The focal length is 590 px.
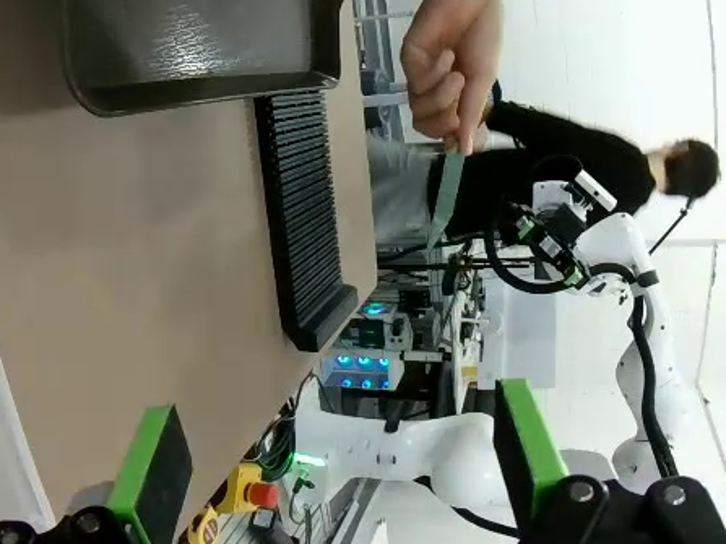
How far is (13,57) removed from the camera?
338mm

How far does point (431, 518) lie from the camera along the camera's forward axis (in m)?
3.617

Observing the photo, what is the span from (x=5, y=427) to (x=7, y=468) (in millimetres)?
28

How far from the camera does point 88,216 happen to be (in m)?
0.424

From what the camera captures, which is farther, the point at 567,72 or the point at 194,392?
the point at 567,72

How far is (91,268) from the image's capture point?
430 mm

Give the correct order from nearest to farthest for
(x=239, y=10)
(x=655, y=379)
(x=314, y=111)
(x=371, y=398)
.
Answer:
(x=239, y=10) → (x=314, y=111) → (x=655, y=379) → (x=371, y=398)

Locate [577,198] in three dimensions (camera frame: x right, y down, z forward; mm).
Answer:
(348, -115, 907)

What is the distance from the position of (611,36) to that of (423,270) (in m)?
2.583

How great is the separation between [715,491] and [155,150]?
424.1cm

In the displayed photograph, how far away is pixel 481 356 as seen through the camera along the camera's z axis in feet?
9.638

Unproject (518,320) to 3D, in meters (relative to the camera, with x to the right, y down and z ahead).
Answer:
(0.765, 0.242, 2.820)

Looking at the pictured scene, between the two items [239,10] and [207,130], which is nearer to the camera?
[239,10]

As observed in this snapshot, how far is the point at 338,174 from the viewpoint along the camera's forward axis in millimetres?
960

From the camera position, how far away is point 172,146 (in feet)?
1.733

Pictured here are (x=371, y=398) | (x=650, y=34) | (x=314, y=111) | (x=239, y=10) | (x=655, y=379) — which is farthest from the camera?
(x=650, y=34)

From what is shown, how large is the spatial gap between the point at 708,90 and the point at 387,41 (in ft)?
8.135

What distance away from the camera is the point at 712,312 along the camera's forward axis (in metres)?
4.305

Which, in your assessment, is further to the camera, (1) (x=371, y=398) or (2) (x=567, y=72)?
(2) (x=567, y=72)

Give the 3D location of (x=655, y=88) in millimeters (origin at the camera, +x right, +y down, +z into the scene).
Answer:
(2201, -1330, 3882)

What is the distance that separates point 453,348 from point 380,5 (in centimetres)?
262.9

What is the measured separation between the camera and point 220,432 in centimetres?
61.9

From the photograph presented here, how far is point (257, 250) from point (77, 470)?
1.172 ft
